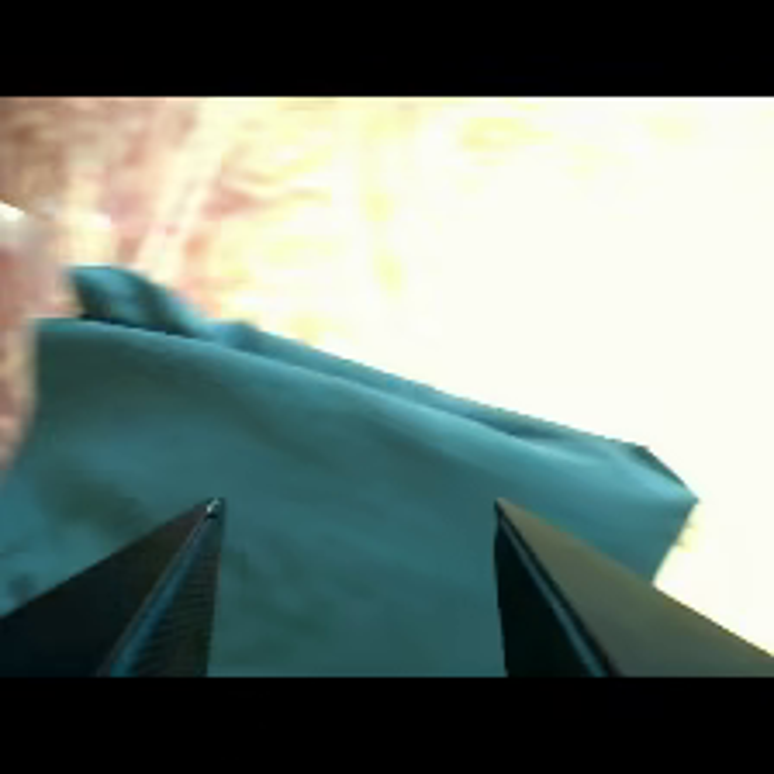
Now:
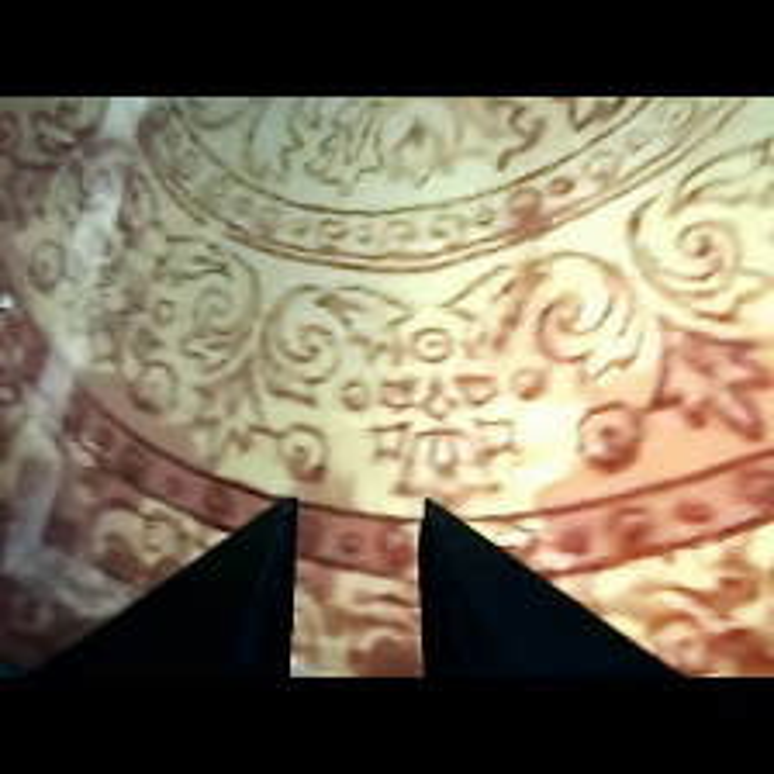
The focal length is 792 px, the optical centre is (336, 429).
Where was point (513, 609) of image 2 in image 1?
on the gripper
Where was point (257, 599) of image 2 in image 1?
on the gripper
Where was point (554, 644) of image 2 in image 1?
on the gripper
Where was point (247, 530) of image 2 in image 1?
on the gripper
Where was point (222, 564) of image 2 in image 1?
on the gripper
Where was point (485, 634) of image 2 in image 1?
on the gripper
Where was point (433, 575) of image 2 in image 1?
on the gripper
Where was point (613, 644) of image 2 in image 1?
on the gripper
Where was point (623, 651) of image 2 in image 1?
on the gripper
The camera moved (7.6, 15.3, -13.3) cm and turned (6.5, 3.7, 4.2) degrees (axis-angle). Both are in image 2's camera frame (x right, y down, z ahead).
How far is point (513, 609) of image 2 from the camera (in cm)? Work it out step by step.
Match in image 1: it moves with the camera, so can't triangulate
Estimated depth: about 11.4 cm
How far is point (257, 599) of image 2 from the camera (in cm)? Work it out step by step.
Match in image 1: it moves with the camera, so can't triangulate
Estimated depth: about 12.3 cm
